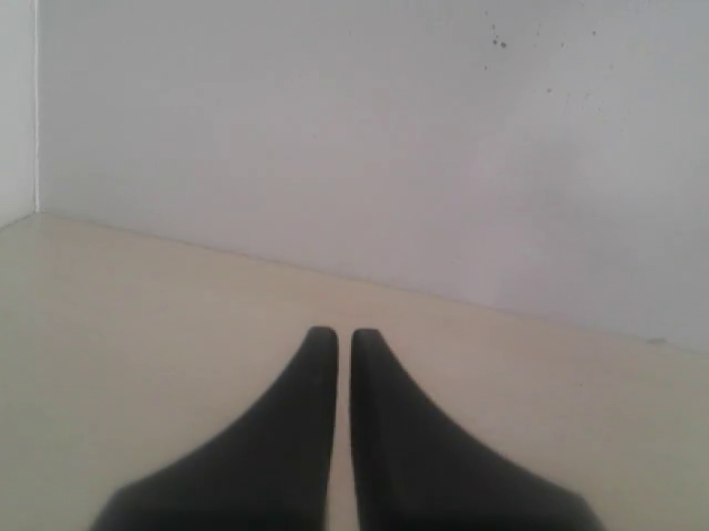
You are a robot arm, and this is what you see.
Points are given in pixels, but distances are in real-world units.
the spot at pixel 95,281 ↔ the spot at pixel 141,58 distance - 25.7 cm
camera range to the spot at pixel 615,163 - 61.3 cm
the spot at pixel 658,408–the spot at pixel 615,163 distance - 26.3 cm
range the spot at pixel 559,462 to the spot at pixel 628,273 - 30.1 cm
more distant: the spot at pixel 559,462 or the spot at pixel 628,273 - the spot at pixel 628,273
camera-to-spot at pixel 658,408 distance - 55.4 cm
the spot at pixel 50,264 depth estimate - 61.0 cm
